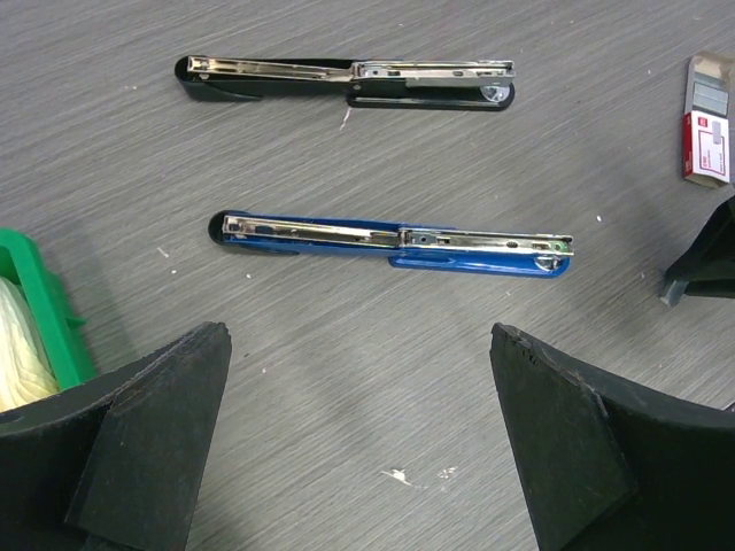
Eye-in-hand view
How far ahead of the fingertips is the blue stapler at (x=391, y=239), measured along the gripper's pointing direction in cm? about 16.1 cm
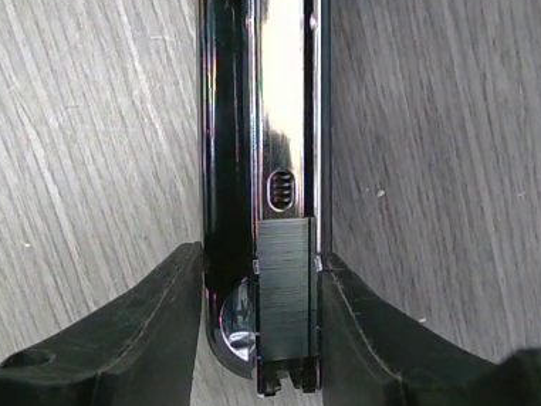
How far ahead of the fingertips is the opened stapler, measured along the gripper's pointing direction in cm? about 2.9 cm
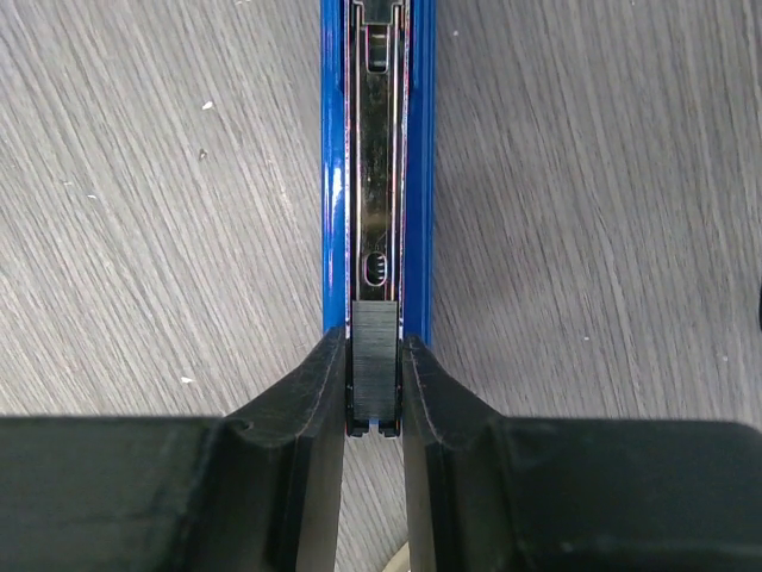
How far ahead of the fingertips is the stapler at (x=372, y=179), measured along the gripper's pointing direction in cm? about 1.8 cm
